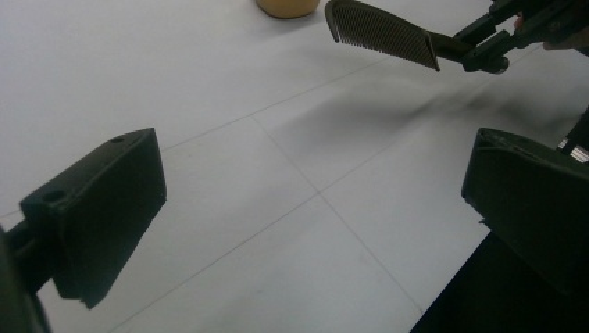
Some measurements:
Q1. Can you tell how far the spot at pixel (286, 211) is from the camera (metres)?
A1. ~0.219 m

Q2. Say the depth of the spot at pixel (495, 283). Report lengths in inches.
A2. ~9.4 in

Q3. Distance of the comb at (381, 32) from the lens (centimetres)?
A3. ~24.1 cm

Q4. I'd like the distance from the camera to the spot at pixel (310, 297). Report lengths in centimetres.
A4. ~18.9 cm

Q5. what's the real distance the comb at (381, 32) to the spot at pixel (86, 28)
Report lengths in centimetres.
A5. ~26.8 cm

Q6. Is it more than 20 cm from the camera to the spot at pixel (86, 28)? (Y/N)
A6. Y

